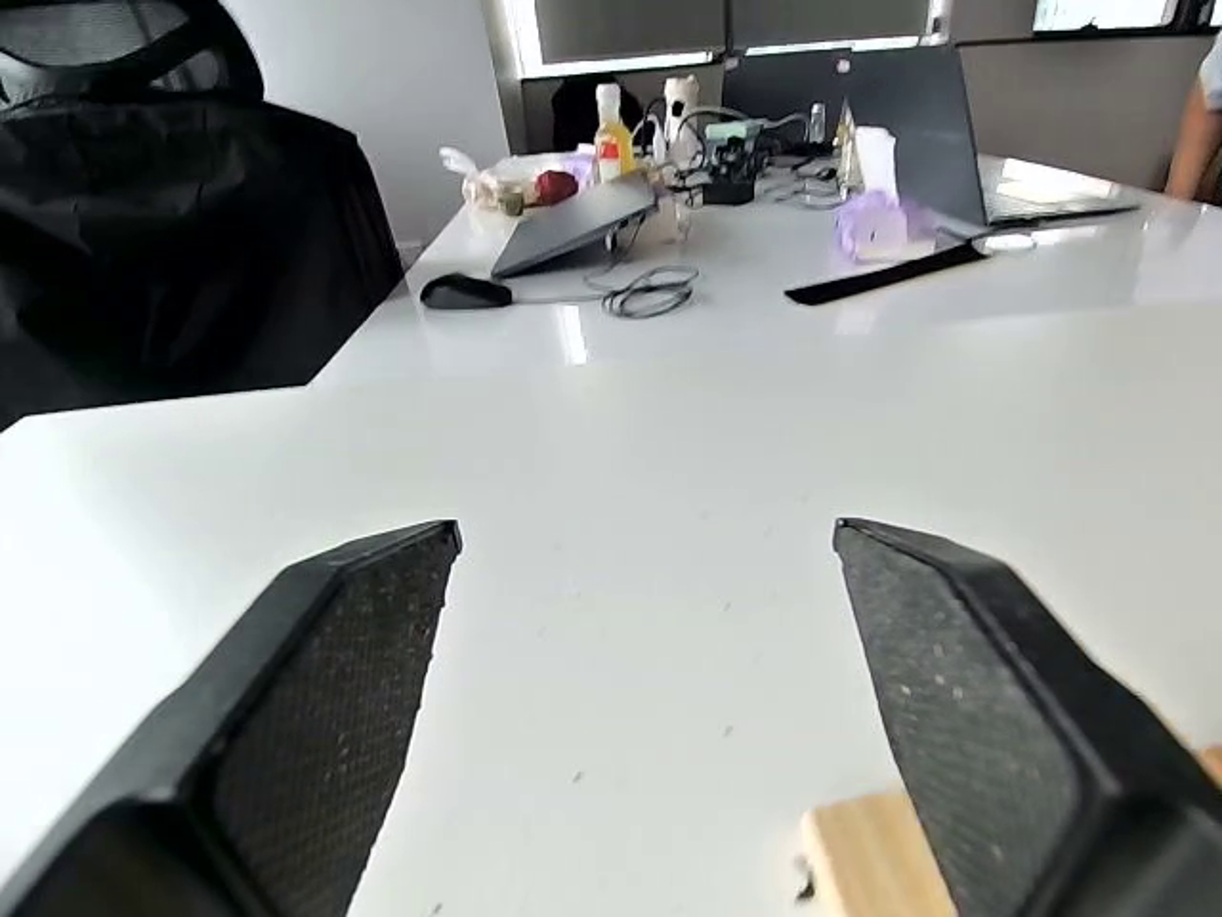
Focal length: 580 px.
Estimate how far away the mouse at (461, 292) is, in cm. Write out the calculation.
Actual span: about 10.2 cm
Endpoints: (422, 292), (510, 292)
Apparent span = 510 - 422 = 88 px
Distance = focal length * actual span / apparent span = 580 * 10.2 / 88 = 67.2 cm
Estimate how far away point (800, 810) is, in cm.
20.0
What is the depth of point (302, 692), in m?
0.060
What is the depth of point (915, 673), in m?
0.073
